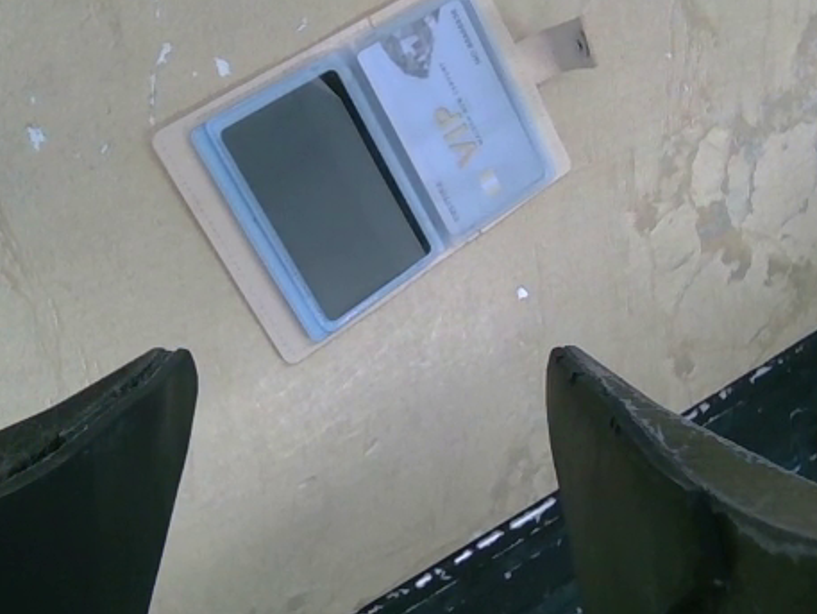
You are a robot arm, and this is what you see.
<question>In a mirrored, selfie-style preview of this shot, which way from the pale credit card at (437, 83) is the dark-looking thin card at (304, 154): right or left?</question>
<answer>right</answer>
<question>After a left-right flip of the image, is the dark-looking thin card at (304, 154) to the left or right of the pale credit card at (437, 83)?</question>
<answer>right</answer>
